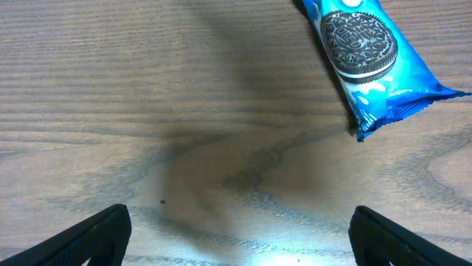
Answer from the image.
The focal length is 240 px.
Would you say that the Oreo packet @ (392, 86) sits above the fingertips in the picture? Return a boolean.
True
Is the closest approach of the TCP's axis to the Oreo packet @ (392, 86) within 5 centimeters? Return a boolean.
False
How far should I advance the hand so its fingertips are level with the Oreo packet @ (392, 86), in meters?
0.056 meters
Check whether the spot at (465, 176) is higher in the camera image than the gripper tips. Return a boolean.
True
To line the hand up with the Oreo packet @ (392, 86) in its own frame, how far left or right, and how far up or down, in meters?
Right: 0.084 meters / up: 0.039 meters
